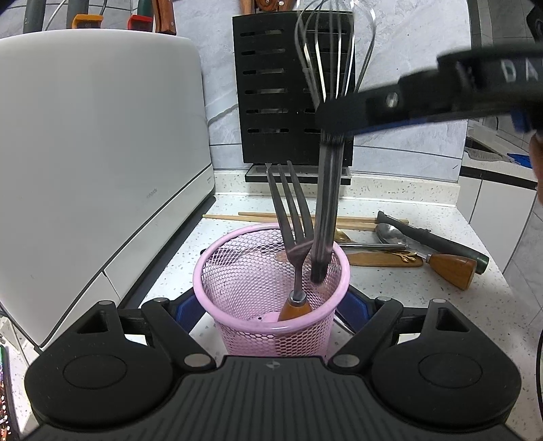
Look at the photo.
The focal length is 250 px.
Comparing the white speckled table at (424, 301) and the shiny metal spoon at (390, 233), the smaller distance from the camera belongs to the white speckled table.
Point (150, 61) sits 21 cm from the camera.
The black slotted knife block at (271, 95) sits 31 cm from the camera.
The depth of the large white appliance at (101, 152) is 17 cm.
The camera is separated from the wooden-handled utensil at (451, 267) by 23 cm.
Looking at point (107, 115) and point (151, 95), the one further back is point (151, 95).
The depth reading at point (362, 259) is 28 cm.
